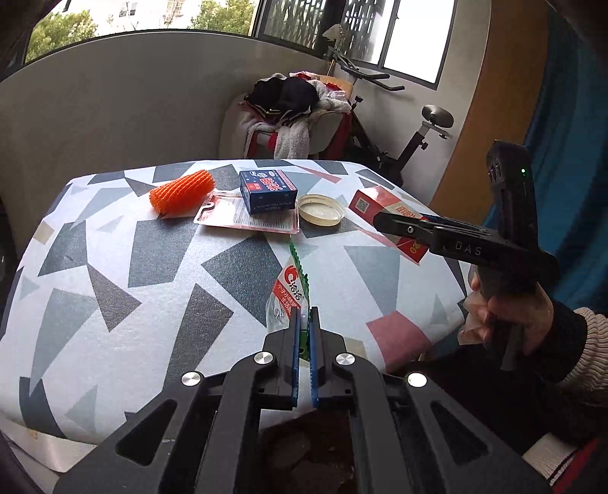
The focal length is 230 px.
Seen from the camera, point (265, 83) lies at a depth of 101.5 centimeters.
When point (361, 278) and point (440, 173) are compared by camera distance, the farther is point (440, 173).
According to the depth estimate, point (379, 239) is 40.3 centimeters from the camera.
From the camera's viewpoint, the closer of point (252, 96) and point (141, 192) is point (141, 192).
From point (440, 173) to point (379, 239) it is 127.0 centimeters.
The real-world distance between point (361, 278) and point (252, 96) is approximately 116.0 centimeters.
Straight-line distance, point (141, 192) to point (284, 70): 138.3 centimeters.
